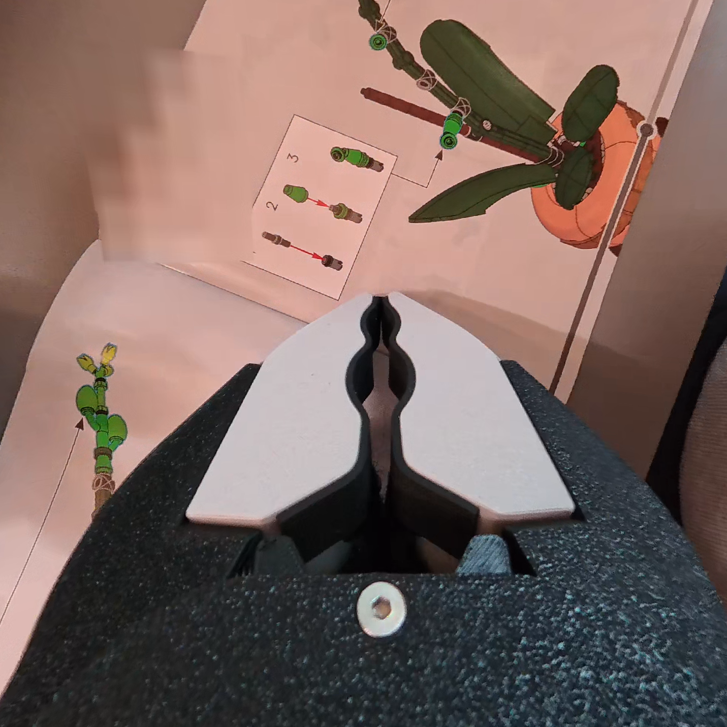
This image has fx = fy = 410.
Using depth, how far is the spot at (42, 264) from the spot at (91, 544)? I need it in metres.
0.125 m or so.
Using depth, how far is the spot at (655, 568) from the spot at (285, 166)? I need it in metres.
0.149 m or so.
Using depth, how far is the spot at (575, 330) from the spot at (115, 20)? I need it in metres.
0.204 m or so.
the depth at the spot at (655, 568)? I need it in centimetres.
5.8 cm.
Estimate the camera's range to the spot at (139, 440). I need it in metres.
Approximately 0.148 m.
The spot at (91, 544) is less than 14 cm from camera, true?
Yes.
